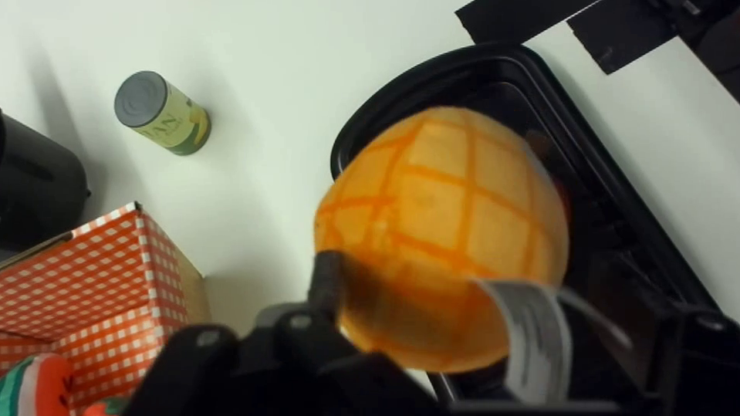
Range to the point at (71, 120)? (Unit: centimetres) Leave out the unit.
48.0
which one closer to camera, the point at (285, 17) or the point at (721, 4)?
point at (721, 4)
Say how far the point at (72, 274) is from the point at (522, 130). (Unit: centimetres) Leave out the unit.
30.7
Estimate the distance between the camera and the point at (522, 130). (Unit: centimetres) Leave out the unit.
37.7
Please estimate how far the point at (667, 128) lies from the point at (721, 4). (Unit: centimetres) Leave out the unit.
8.2
Could you estimate how far the point at (72, 274) is from the camera? (Unit: centimetres) Leave out the unit.
36.2
What's the distance from my viewpoint to the point at (709, 25)? (Unit: centimetres) Leave out the unit.
36.1
